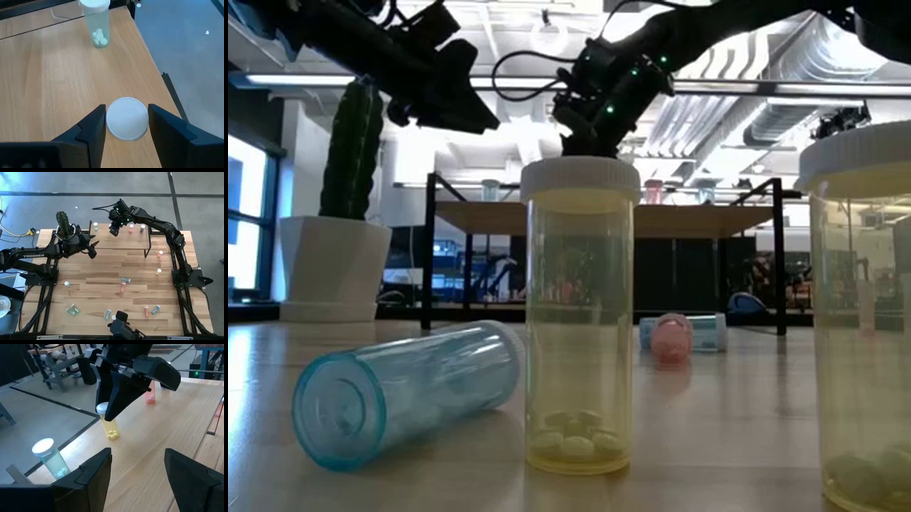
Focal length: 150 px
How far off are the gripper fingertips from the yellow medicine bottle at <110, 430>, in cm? roughly 15.5 centimeters
